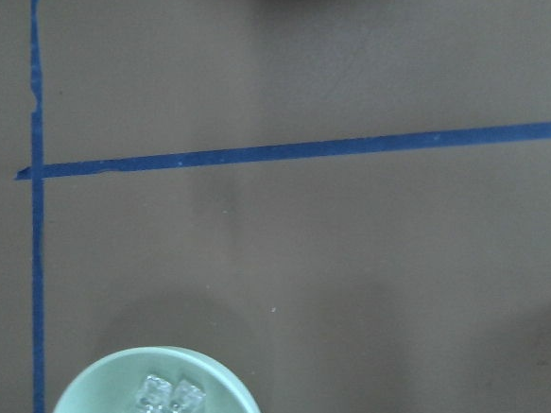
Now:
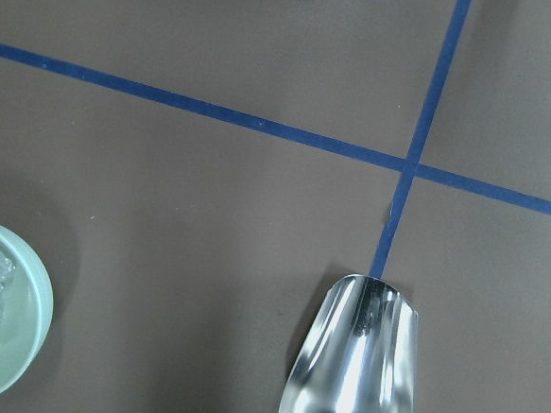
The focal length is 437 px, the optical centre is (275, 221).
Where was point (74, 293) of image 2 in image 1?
[278, 405]
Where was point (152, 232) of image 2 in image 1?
[347, 306]
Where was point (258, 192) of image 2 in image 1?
[460, 218]
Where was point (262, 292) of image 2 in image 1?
[509, 341]
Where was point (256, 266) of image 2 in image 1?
[490, 310]
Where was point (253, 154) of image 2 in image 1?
[438, 176]
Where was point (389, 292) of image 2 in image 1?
out of view
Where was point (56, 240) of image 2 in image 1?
[241, 348]
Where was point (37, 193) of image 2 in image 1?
[207, 300]
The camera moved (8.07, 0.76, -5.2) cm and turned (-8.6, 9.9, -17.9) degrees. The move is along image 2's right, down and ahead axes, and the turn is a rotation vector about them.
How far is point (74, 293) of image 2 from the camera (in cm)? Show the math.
Same point in image 1: (278, 405)
Lens distortion: small
Corrected for the turn = (278, 405) rotated by (8.6, -9.9, 17.9) degrees = (159, 317)
Shift in x = 159 - 74 = 85 px
Pixels from centre = 159 - 275 = -116 px
Depth = (focal length * move right - pixels from centre * move ahead) / shift = (437 * 8.07 - (-116) * (-5.2)) / 85 = (3526.59 - 603.2) / 85 = 2923.39 / 85 = 34.4 cm
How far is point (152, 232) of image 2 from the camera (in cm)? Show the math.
Same point in image 1: (347, 306)
Lens distortion: small
Corrected for the turn = (347, 306) rotated by (8.6, -9.9, 17.9) degrees = (253, 246)
Shift in x = 253 - 152 = 101 px
Pixels from centre = 253 - 275 = -22 px
Depth = (focal length * move right - pixels from centre * move ahead) / shift = (437 * 8.07 - (-22) * (-5.2)) / 101 = (3526.59 - 114.4) / 101 = 3412.19 / 101 = 33.8 cm
